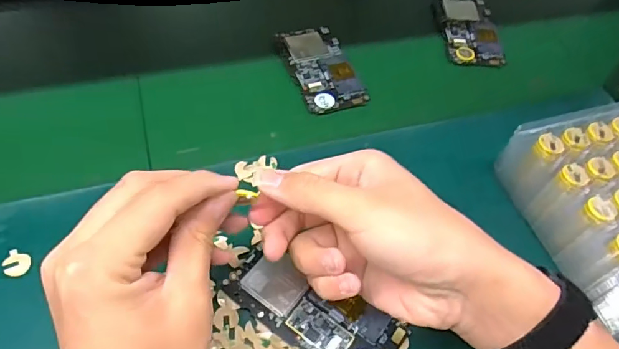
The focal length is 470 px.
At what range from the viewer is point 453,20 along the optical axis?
57.1 centimetres

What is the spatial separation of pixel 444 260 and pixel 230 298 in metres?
0.164

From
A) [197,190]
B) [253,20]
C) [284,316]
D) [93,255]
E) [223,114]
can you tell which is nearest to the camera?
[93,255]

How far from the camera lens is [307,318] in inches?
12.95

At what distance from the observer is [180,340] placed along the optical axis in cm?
21.8

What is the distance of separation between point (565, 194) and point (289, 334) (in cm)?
23.1

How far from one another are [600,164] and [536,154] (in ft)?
0.156

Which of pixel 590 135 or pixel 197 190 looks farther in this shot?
pixel 590 135

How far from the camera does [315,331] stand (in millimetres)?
324

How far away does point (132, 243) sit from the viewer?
0.208 meters

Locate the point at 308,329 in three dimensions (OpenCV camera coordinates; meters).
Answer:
(-0.001, 0.107, 0.325)

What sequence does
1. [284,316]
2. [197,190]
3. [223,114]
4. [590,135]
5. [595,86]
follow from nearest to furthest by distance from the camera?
[197,190]
[284,316]
[590,135]
[223,114]
[595,86]

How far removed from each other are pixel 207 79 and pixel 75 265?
1.052ft

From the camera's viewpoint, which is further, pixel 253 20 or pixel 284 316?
pixel 253 20

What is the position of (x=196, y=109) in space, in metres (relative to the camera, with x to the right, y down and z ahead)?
(-0.110, -0.063, 0.460)

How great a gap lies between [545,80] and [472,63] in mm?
89

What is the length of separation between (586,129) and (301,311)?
0.902 ft

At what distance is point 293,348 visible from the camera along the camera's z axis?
1.042ft

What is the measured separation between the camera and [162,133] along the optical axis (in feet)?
1.443

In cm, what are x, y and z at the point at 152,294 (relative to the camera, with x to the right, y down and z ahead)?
(-7.3, 5.6, 22.0)

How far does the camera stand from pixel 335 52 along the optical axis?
517 millimetres

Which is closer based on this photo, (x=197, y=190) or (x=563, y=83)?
(x=197, y=190)

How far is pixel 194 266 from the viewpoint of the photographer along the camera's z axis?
237mm
